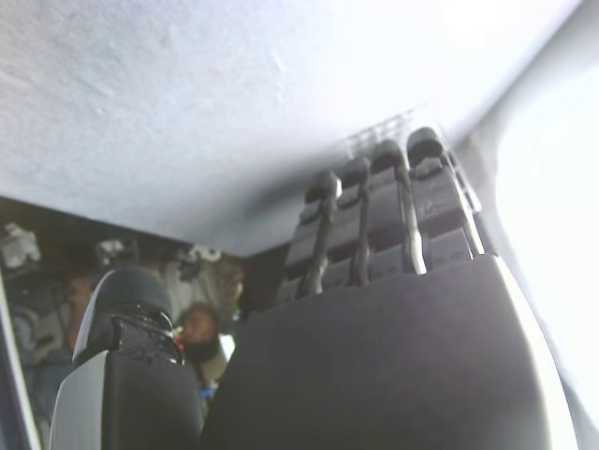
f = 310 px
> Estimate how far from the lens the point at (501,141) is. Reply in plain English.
From the lens, the point at (501,141) is about 57.1 cm away.
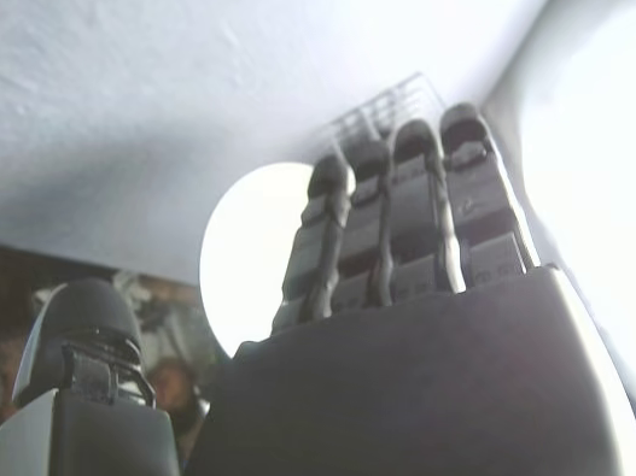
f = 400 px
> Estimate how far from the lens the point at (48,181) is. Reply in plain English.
From the lens, the point at (48,181) is about 32.7 cm away.
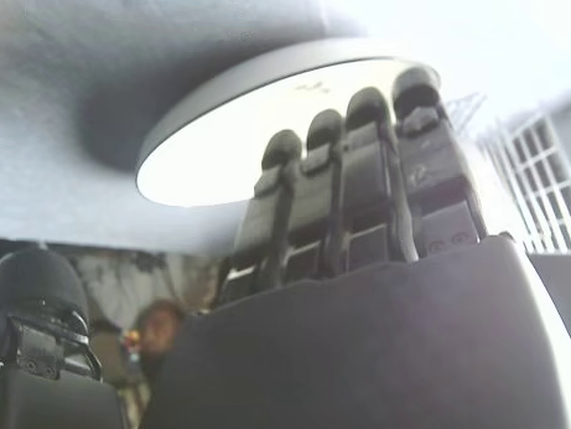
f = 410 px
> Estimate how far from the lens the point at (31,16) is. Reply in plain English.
From the lens, the point at (31,16) is about 13.1 cm away.
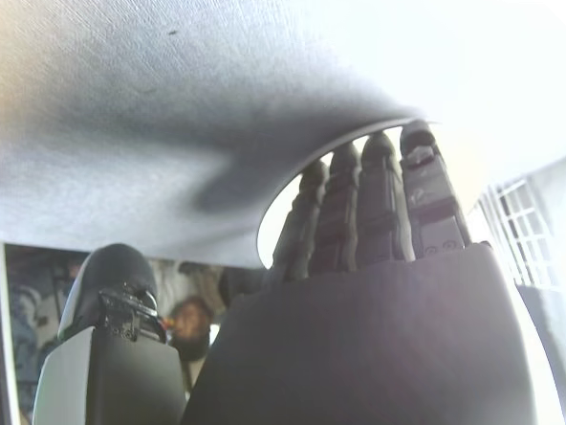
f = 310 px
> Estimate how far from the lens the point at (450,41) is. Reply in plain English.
From the lens, the point at (450,41) is about 13.2 cm away.
